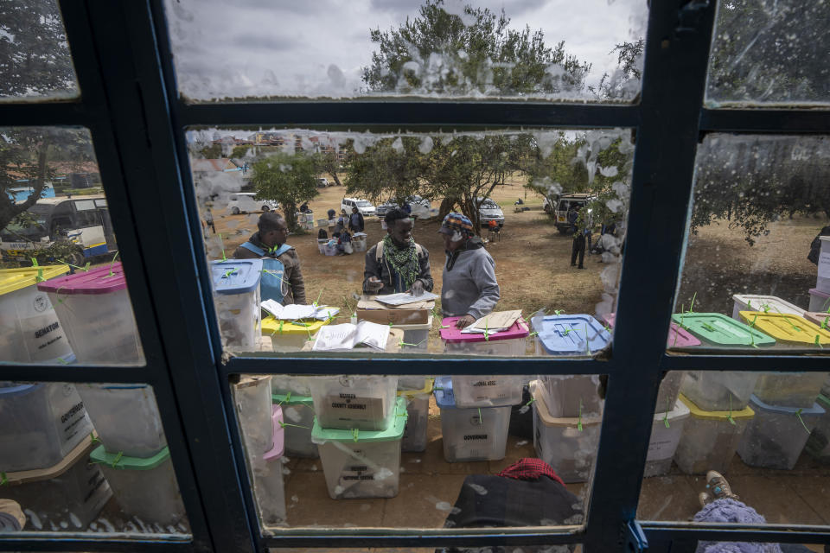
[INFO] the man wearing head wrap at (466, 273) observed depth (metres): 3.18
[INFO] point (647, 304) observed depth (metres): 2.27
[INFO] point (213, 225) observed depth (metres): 2.29
